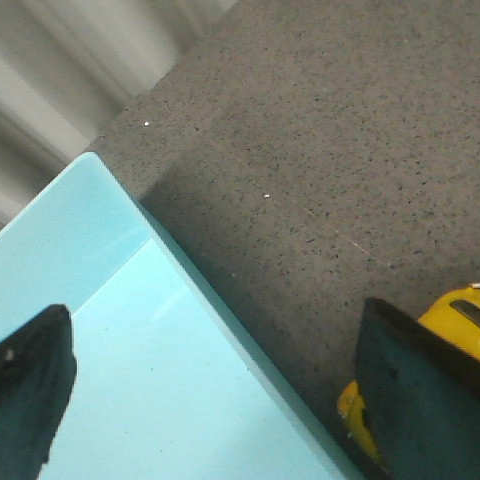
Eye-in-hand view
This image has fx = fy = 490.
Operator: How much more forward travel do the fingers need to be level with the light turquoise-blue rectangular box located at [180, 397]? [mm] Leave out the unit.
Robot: 161
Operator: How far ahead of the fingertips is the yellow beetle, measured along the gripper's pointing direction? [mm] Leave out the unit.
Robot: 103
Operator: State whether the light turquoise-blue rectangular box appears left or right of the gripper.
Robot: left
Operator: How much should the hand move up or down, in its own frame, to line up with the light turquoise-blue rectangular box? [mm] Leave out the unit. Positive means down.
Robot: 147
